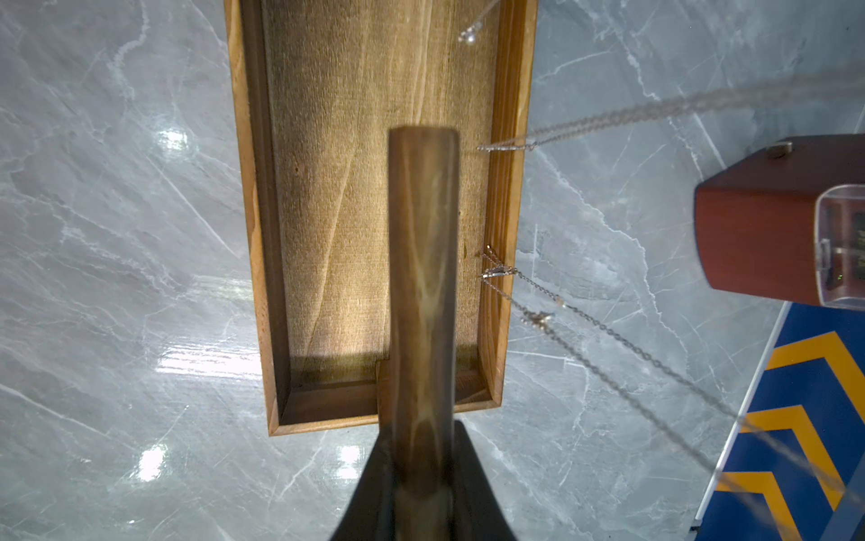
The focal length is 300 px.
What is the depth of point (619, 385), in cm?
27.6
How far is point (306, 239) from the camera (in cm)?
19.6
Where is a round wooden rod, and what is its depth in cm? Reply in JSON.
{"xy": [421, 149], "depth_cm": 6.2}
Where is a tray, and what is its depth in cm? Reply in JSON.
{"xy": [343, 70], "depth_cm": 17.8}
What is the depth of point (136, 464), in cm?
21.1
